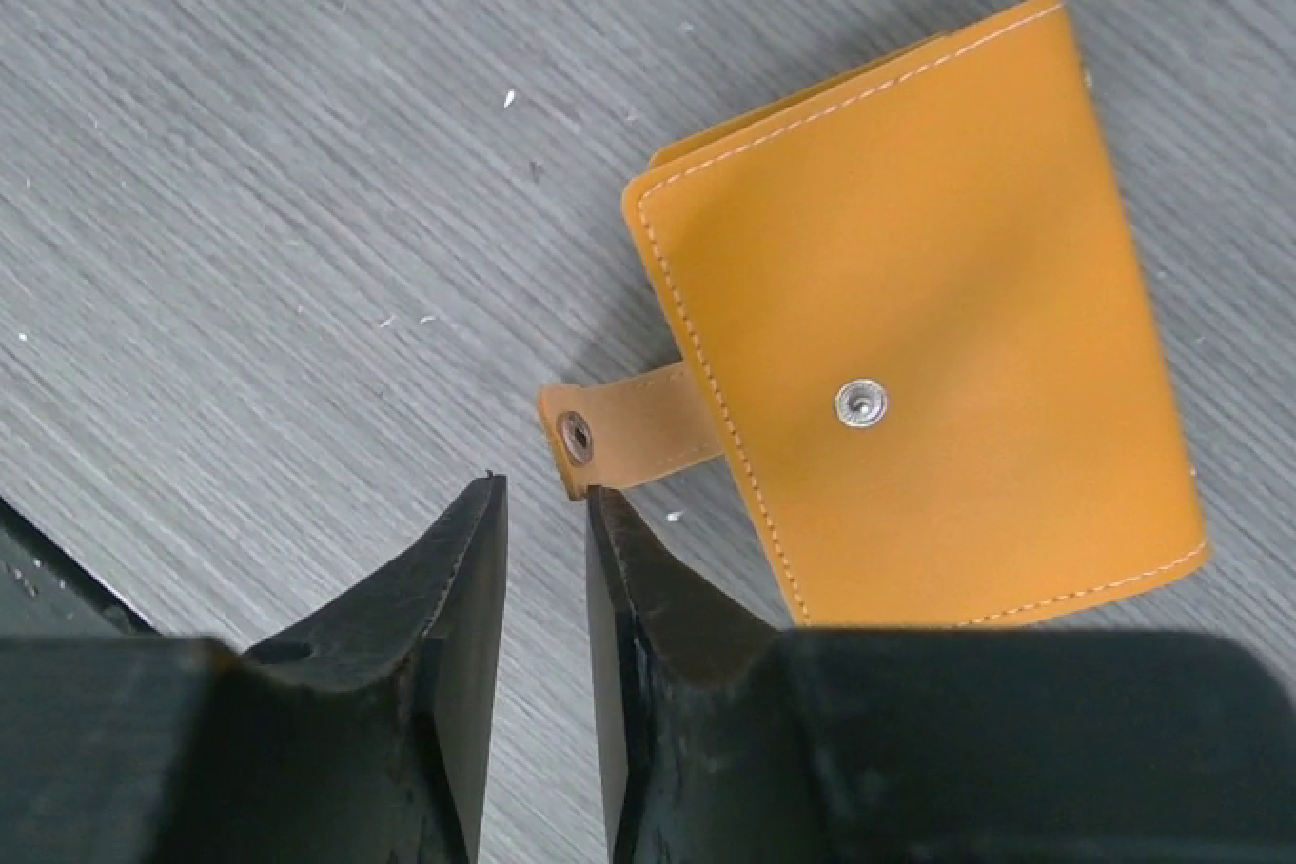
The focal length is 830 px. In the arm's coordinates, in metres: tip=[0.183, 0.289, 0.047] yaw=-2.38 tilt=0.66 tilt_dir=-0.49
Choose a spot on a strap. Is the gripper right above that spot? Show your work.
Strap: pixel (630, 431)
Where the gripper would land: (579, 445)
Error right in the picture ≈ 0.014 m
Error up in the picture ≈ 0.009 m
Picture right, in the arm's axes = (cos(yaw), sin(yaw)) = (cos(-2.38), sin(-2.38)) = (-0.724, -0.690)
Picture up, in the arm's axes = (-sin(yaw), cos(yaw)) = (0.690, -0.724)
Move = error right × picture right + error up × picture up = 0.014 × (-0.724, -0.690) + 0.009 × (0.690, -0.724) = (-0.004, -0.016) m
New position = tip + move = (0.183, 0.289) + (-0.004, -0.016) = (0.179, 0.273) m
Length of the move = √((-0.004)² + (-0.016)²) = 0.016 m
Lined up (within 0.02 m)? 0.016 < 0.02, so yes
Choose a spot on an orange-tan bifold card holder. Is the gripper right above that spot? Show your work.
Orange-tan bifold card holder: pixel (922, 387)
Where the gripper would land: (579, 445)
Error right in the picture ≈ 0.064 m
Error up in the picture ≈ 0.023 m
Picture right, in the arm's axes = (cos(yaw), sin(yaw)) = (cos(-2.38), sin(-2.38)) = (-0.724, -0.690)
Picture up, in the arm's axes = (-sin(yaw), cos(yaw)) = (0.690, -0.724)
Move = error right × picture right + error up × picture up = 0.064 × (-0.724, -0.690) + 0.023 × (0.690, -0.724) = (-0.030, -0.061) m
New position = tip + move = (0.183, 0.289) + (-0.030, -0.061) = (0.153, 0.228) m
Length of the move = √((-0.030)² + (-0.061)²) = 0.068 m
Lined up (within 0.02 m)? 0.068 ≥ 0.02, so no
